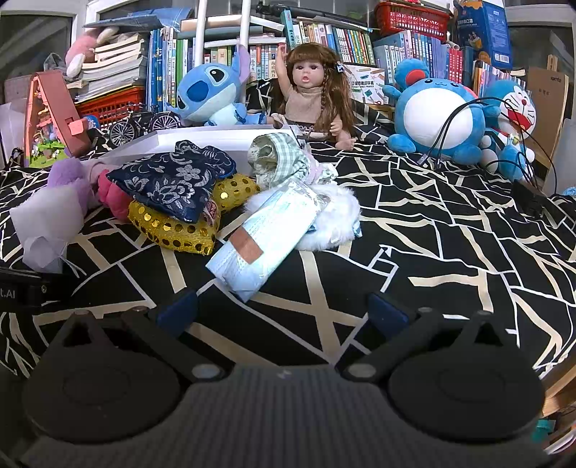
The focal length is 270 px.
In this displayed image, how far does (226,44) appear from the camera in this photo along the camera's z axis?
21.05 inches

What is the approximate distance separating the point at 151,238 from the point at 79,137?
1.896ft

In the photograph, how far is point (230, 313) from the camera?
149mm

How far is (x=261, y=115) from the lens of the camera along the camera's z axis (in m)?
0.512

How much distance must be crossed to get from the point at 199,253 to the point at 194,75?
45.5 cm

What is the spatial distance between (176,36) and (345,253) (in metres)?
0.671

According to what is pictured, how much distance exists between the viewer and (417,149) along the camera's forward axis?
50.3 centimetres

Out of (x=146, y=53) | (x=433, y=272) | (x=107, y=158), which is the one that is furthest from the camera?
(x=146, y=53)

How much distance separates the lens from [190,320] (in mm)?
127

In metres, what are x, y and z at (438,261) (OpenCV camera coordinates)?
(0.124, 0.025, 0.191)

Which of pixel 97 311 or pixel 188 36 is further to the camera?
pixel 188 36

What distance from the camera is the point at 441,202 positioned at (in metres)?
0.297

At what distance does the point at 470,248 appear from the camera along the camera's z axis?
0.206m

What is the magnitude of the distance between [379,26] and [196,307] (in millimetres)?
863

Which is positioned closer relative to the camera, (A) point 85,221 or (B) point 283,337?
(B) point 283,337

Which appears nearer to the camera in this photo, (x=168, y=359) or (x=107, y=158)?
(x=168, y=359)

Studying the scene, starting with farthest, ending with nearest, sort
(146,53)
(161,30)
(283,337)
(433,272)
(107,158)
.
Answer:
(146,53), (161,30), (107,158), (433,272), (283,337)

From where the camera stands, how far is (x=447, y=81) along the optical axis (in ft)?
1.428

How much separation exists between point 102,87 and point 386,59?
736 mm

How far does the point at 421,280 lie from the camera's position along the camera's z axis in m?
0.173

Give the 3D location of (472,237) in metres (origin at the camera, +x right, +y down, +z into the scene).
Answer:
(0.188, 0.007, 0.222)

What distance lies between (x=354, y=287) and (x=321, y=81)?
46.7 cm

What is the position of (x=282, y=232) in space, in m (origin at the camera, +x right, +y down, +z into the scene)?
(-0.001, 0.001, 0.169)
